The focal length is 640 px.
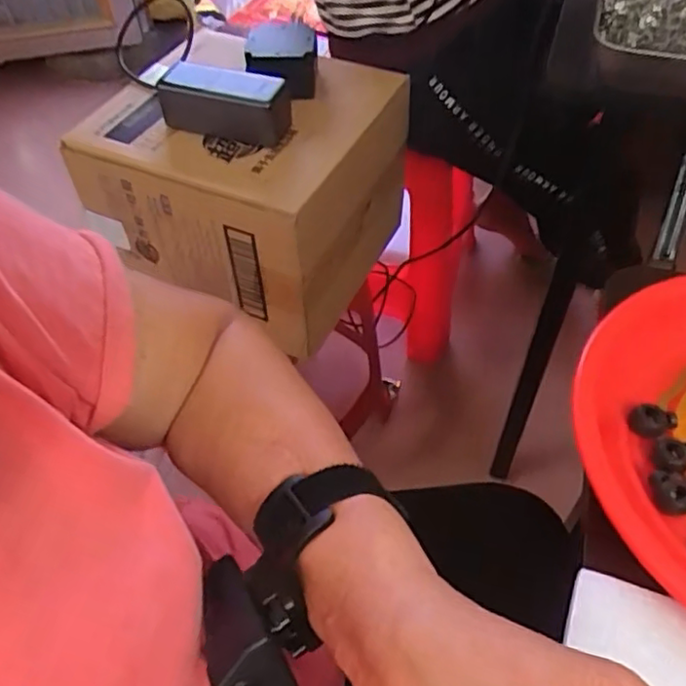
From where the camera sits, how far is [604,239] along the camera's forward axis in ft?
3.411

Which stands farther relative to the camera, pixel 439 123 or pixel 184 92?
pixel 439 123

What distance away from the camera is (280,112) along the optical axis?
2.108ft

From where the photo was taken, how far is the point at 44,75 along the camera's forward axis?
79.09 inches

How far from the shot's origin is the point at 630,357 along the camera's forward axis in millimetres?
365

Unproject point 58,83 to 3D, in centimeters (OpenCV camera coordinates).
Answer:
(-89.5, -81.8, 201.4)

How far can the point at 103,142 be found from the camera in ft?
2.177

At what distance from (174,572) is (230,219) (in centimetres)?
42.2

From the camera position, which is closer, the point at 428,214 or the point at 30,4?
the point at 428,214

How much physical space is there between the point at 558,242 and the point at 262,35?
624 mm

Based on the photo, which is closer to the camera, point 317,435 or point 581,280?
point 317,435

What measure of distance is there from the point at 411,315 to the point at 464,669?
42.39 inches

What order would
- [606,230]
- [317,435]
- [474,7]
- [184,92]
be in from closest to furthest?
[317,435] < [184,92] < [474,7] < [606,230]

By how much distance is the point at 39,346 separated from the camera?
25.8cm

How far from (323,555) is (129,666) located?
0.286 feet

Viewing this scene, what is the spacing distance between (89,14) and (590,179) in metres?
1.615

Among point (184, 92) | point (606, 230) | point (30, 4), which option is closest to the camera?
point (184, 92)

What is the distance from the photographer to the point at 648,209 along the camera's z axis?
0.954 m

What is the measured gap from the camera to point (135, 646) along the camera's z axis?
25.5 cm

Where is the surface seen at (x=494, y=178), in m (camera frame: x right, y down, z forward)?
(0.240, -0.260, 1.011)

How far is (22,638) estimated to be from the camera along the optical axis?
0.220 metres

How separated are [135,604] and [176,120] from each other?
548mm

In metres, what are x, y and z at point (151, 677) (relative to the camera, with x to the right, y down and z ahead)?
(-0.077, 0.135, 0.258)
